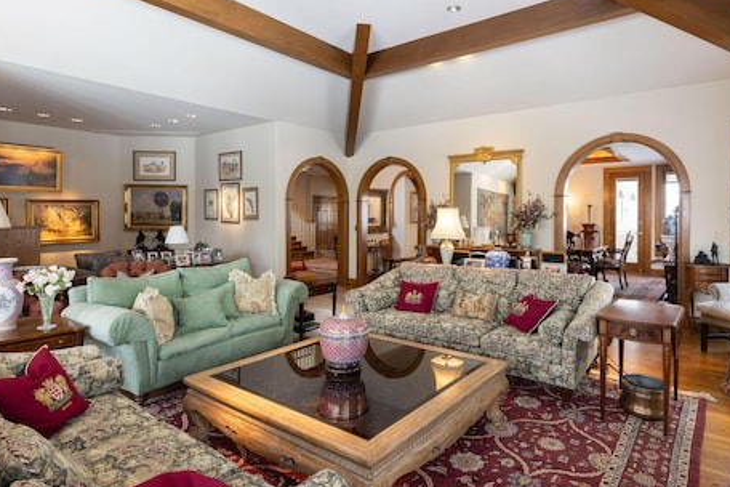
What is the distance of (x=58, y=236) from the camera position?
793cm

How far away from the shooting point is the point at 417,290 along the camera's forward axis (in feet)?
14.2

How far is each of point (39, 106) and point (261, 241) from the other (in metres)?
3.48

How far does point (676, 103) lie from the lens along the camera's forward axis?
5239 millimetres

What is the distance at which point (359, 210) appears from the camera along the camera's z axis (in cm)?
839

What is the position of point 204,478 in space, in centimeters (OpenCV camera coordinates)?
(-43, 63, 128)

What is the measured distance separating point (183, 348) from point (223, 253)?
5016mm

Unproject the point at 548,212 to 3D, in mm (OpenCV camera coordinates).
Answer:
(2644, -455, 6282)

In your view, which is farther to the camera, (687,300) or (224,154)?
(224,154)

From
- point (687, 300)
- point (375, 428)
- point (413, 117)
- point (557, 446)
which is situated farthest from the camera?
point (413, 117)

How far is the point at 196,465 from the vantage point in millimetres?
1795

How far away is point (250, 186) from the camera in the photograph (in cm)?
772

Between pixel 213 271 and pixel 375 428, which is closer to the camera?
pixel 375 428

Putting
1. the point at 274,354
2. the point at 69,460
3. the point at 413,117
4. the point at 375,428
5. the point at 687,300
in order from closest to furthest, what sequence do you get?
1. the point at 69,460
2. the point at 375,428
3. the point at 274,354
4. the point at 687,300
5. the point at 413,117

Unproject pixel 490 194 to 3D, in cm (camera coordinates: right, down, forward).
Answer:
(226, -88, 787)

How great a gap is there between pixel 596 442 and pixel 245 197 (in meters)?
6.49

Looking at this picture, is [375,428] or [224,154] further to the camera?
[224,154]

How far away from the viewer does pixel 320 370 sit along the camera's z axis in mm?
2914

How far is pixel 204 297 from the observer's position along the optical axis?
154 inches

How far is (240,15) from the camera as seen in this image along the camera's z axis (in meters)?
4.52

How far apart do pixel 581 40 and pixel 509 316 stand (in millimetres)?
3314

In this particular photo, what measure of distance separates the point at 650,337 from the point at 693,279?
2931 mm

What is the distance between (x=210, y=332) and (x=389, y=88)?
452 cm
